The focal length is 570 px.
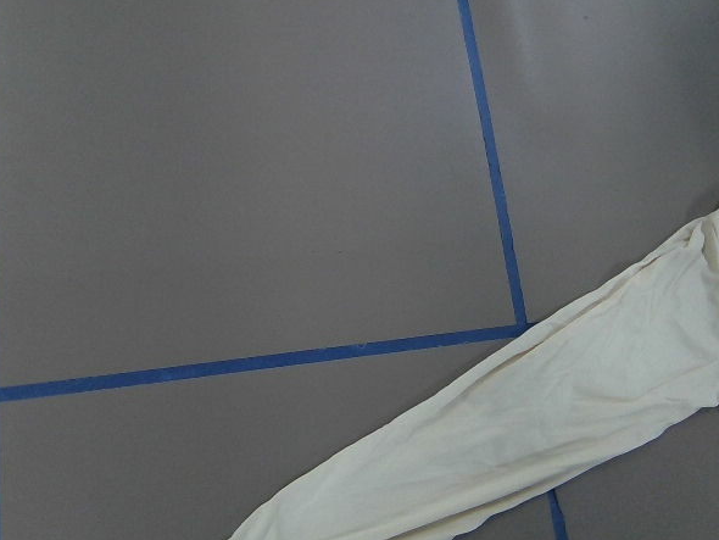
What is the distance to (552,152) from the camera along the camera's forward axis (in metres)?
0.50

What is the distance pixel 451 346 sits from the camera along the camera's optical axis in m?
0.45

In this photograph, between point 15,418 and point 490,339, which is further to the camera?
point 490,339

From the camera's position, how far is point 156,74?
458 mm

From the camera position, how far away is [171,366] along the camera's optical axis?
41.4cm

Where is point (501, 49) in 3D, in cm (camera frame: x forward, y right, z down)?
(51.4, 12.8, -20.0)

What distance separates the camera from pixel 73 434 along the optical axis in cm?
39.4

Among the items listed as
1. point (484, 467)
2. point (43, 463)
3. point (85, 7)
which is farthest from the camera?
point (85, 7)

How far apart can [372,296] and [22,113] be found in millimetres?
304

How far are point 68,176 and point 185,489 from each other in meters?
0.25

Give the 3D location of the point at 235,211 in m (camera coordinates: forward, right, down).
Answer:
(0.445, -0.097, -0.046)

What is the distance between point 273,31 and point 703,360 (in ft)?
1.51

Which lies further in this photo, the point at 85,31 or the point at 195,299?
the point at 85,31

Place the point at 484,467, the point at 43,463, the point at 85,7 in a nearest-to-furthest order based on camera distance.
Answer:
the point at 43,463
the point at 484,467
the point at 85,7

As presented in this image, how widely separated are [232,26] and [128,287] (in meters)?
0.23

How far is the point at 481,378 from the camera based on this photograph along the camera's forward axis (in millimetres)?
445

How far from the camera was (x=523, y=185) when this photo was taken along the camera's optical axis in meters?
0.49

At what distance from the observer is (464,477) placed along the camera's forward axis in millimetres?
428

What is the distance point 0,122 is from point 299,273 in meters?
0.25

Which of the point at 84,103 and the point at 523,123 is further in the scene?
the point at 523,123

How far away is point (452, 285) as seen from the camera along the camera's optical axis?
1.514 feet

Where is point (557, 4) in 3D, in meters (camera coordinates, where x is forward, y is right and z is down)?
(0.535, 0.186, -0.250)

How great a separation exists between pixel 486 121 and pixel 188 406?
0.34m
